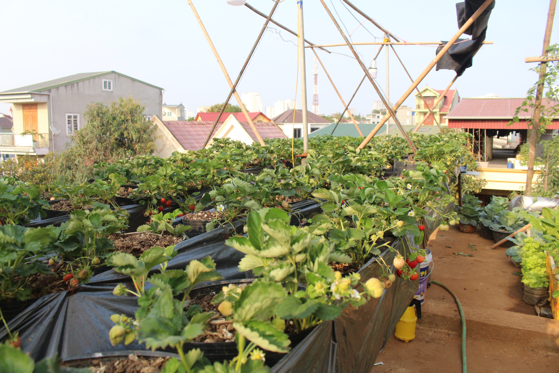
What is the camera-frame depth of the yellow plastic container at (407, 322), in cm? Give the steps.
Opposite edges: (410, 306), (406, 342)
Actual span parallel to the image plane ≈ 32.4 cm
Span in pixels = √((410 − 406)² + (342 − 306)²) = 36 px
Focal length ≈ 360 px
Distance = focal length × actual span / span in pixels = 360 × 32.4 / 36 = 324.0 cm
